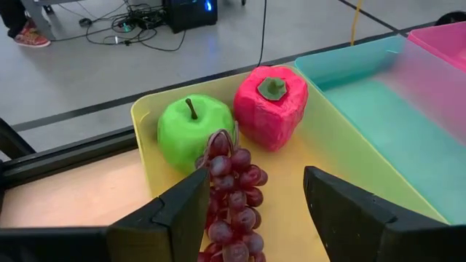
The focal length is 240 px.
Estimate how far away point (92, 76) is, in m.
1.679
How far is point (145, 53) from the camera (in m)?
1.885
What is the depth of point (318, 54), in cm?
28.7
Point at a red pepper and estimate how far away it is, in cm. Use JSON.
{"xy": [271, 97], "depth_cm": 22.5}
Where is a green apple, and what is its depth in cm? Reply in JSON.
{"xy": [196, 116], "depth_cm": 20.8}
